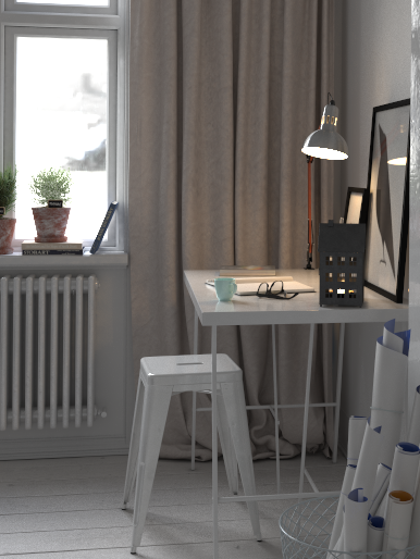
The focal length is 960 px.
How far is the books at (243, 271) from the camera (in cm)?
361.6
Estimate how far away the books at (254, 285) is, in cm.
320.6
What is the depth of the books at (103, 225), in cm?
394.7
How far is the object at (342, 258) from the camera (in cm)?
283.1
